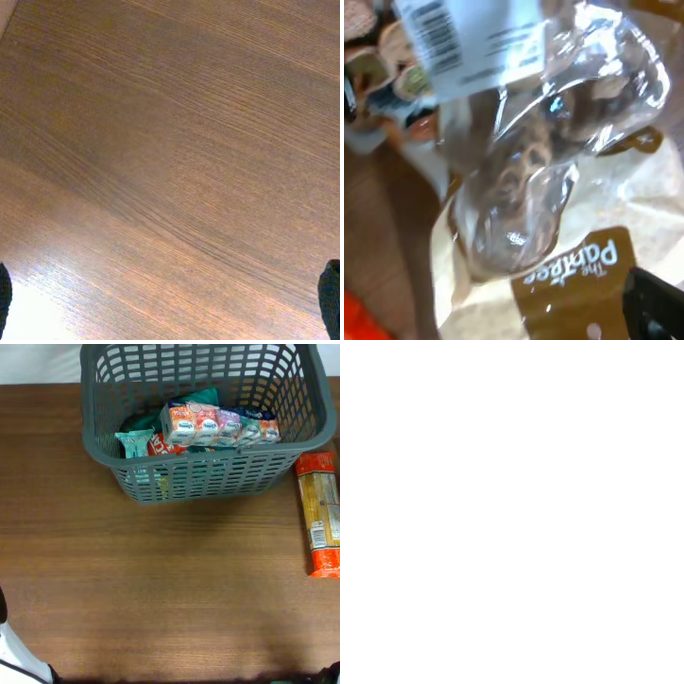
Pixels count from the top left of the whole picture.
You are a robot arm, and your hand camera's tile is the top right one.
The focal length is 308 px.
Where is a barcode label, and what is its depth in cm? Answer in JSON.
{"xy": [459, 38], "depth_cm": 10.9}
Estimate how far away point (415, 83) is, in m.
0.119
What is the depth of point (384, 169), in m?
0.160
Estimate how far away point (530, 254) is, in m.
0.141
